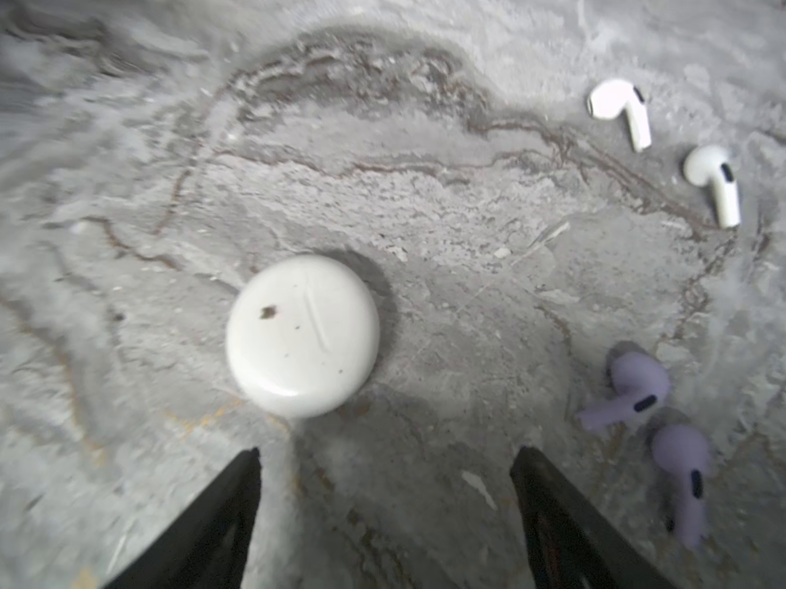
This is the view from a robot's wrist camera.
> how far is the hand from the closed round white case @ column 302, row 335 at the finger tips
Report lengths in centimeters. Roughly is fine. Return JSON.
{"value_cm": 4}
